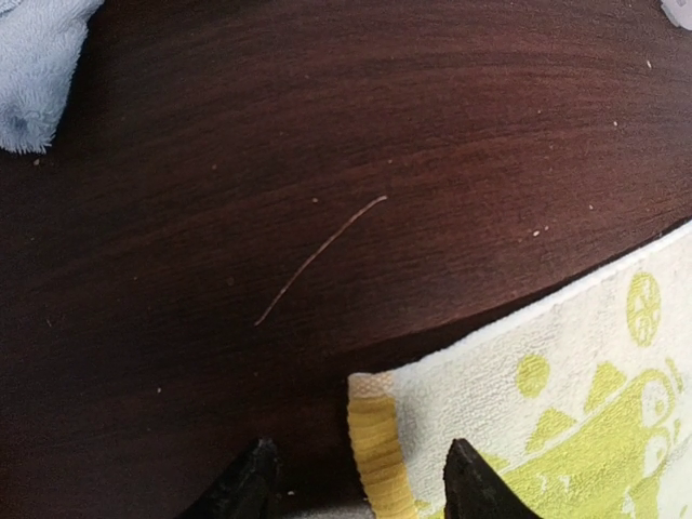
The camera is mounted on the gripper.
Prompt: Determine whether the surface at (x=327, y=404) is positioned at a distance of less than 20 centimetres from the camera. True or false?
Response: true

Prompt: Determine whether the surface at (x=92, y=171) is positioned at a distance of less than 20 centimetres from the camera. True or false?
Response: true

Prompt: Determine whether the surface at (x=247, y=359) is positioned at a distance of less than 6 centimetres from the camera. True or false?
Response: false

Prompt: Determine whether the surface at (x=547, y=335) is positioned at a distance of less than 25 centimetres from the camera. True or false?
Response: true

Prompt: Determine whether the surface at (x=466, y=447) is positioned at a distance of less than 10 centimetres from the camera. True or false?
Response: true

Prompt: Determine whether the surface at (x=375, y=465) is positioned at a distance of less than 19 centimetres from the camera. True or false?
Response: true

